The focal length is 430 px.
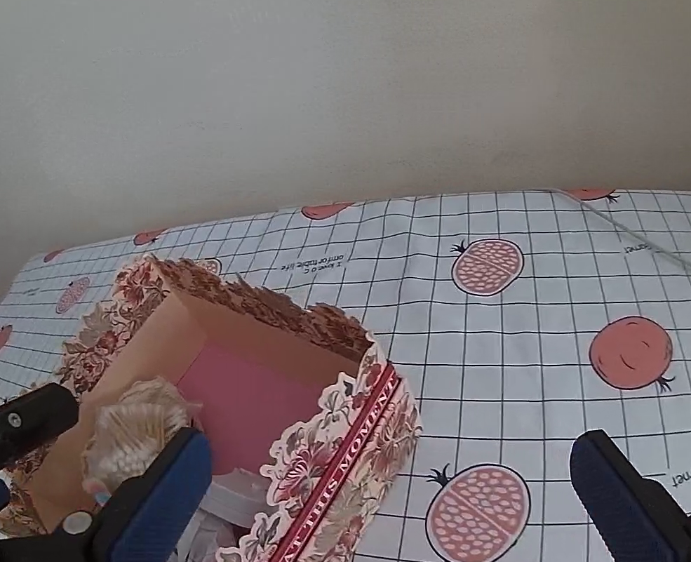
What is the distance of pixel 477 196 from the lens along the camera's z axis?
426 millimetres

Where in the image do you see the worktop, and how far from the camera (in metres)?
[555, 301], 0.317 metres

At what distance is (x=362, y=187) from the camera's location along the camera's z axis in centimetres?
54.3

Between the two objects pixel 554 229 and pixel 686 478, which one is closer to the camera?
pixel 686 478

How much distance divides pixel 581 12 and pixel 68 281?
30.65 inches

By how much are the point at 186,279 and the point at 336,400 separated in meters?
0.18

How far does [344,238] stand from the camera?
447 mm

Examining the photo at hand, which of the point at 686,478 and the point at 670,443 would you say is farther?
the point at 670,443

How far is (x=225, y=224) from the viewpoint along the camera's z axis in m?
0.54

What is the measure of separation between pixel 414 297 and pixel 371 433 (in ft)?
0.55

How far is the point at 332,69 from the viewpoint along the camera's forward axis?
434 mm

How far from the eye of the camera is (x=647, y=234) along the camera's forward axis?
1.087 ft

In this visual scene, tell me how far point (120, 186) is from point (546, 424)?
26.95 inches

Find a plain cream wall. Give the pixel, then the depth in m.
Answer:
(381, 20), 0.381 m

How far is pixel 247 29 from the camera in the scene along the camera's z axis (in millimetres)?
415

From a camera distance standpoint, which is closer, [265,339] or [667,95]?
[265,339]

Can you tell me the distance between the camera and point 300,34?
1.345ft

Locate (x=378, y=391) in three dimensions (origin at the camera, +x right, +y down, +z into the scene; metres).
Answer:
(0.016, 0.056, 0.212)

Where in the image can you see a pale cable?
(647,240)

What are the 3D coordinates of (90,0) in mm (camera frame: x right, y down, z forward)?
(-340, -365, 399)
